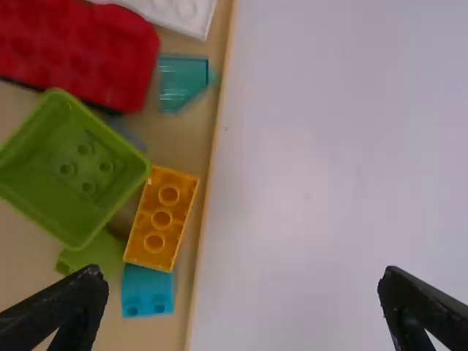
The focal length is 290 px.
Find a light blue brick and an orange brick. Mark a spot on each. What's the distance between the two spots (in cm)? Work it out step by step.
Light blue brick: pixel (148, 292), depth ≈ 18.2 cm
Orange brick: pixel (161, 218), depth ≈ 18.3 cm
Difference across the image ≈ 4.8 cm
Depth difference = 18.3 − 18.2 = 0.1 cm
Straight-line distance = √(difference across the image² + depth difference²) = √(4.8² + 0.1²) = 4.8 cm
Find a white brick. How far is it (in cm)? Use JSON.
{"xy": [183, 13], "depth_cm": 18.0}
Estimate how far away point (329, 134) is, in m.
0.22
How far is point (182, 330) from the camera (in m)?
0.22
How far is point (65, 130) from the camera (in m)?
0.16
